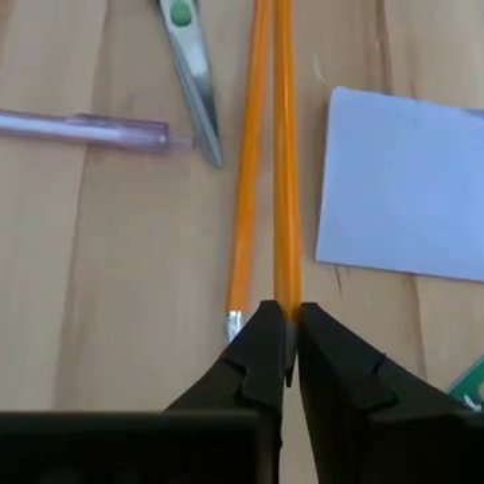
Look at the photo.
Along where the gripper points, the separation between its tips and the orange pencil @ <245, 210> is 8 centimetres.
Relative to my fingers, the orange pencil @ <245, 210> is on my left.
